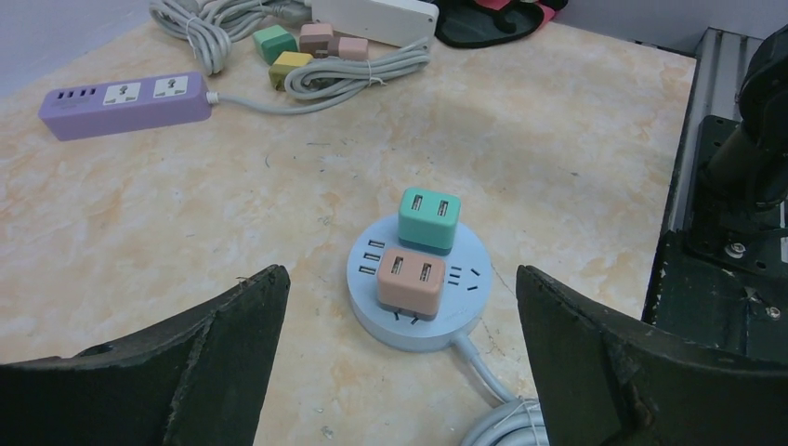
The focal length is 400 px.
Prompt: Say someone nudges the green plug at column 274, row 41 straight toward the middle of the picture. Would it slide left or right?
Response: right

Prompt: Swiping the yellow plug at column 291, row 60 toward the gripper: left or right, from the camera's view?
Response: right

